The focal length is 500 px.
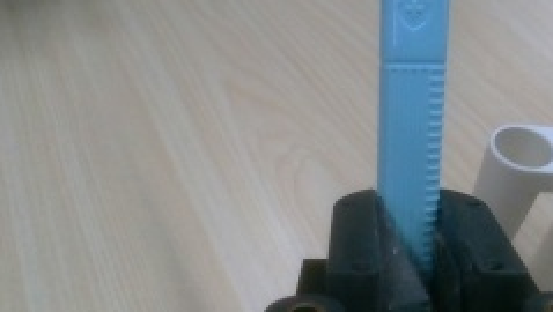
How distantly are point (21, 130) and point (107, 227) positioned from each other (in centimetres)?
9.5

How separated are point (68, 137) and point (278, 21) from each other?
0.585ft

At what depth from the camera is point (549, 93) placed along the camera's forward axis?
1.094ft

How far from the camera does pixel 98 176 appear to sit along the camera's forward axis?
287 mm

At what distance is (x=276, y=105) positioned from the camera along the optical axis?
1.081ft

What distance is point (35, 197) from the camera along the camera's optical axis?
277 mm

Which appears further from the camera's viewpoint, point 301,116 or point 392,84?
point 301,116

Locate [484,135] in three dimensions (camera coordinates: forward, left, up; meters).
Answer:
(0.304, -0.132, 0.014)

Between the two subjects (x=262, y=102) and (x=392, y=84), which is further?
(x=262, y=102)

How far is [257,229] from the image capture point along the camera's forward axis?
0.257m

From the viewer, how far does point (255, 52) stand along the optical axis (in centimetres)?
37.4

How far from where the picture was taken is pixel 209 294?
0.756 ft

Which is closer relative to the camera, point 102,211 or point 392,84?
point 392,84

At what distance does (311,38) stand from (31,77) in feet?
0.615

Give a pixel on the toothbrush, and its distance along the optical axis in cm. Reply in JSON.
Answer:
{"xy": [408, 139], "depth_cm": 8.9}

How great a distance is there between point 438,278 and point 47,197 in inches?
9.38

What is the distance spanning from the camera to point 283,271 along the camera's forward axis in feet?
0.778

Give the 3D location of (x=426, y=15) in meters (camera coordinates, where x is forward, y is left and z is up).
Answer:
(0.084, -0.026, 0.024)
